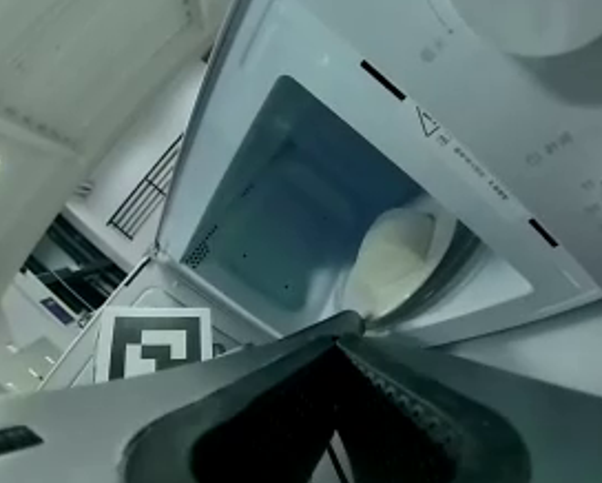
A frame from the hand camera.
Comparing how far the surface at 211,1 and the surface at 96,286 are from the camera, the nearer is the surface at 211,1.
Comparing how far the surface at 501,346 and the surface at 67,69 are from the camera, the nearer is the surface at 501,346.
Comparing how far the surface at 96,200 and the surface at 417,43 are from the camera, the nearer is the surface at 417,43.
